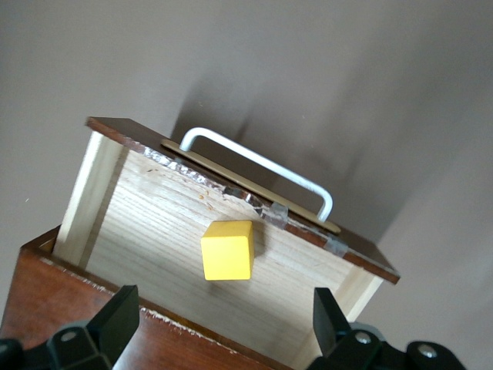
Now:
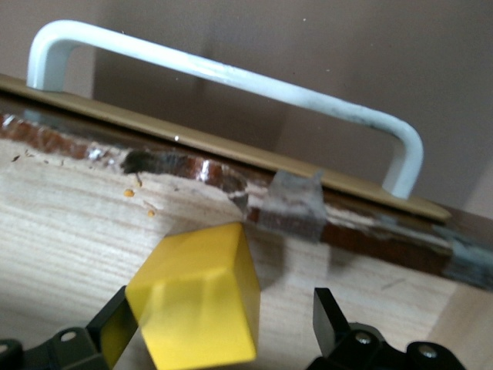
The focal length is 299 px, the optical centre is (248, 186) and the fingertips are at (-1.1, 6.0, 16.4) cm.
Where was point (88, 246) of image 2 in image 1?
[172, 219]
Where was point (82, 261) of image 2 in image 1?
[167, 226]
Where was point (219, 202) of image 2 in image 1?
[245, 209]
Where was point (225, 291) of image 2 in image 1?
[243, 246]
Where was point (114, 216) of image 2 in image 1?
[190, 206]
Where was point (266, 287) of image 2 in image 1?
[257, 256]
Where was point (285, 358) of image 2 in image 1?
[259, 296]
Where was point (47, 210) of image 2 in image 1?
[157, 198]
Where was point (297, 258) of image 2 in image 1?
[275, 243]
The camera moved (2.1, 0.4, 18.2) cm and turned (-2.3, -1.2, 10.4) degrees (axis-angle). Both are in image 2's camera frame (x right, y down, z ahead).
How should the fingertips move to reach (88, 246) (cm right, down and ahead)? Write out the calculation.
In image 1: (172, 219)
Lens distortion: small
With the camera's turn undone = (172, 219) rotated by (2.3, 1.2, -10.4) degrees = (185, 219)
Parallax in x = 185 − 88 = 97 px
Pixels from centre = 185 − 248 = -63 px
Depth = (focal length × move right − pixels from centre × move ahead) / parallax = (299 × 2.1 − (-63) × 18.2) / 97 = (627.9 − (-1146.6)) / 97 = 1774.5 / 97 = 18.3 cm
Right of the camera = (x − centre x) × depth / focal length = (88 − 248) × 18.3 / 299 = -9.8 cm
Down from the camera = (y − centre y) × depth / focal length = (246 − 186) × 18.3 / 299 = 3.7 cm
From the fingertips = (right, down, depth) − fingertips = (-9.8, 3.7, 18.3) − (-1.1, 6.0, 16.4) = (-8.7, -2.3, 1.9) cm
Is that point where the fingertips would close? no
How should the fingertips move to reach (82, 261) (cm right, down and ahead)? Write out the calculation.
In image 1: (167, 226)
Lens distortion: small
With the camera's turn undone = (167, 226) rotated by (2.3, 1.2, -10.4) degrees = (181, 227)
Parallax in x = 181 − 82 = 99 px
Pixels from centre = 181 − 248 = -67 px
Depth = (focal length × move right − pixels from centre × move ahead) / parallax = (299 × 2.1 − (-67) × 18.2) / 99 = (627.9 − (-1219.4)) / 99 = 1847.3 / 99 = 18.7 cm
Right of the camera ≈ -10.5 cm
Down from the camera ≈ 4.8 cm
From the fingertips = (right, down, depth) − fingertips = (-10.5, 4.8, 18.7) − (-1.1, 6.0, 16.4) = (-9.4, -1.2, 2.3) cm
Is that point where the fingertips would close? no
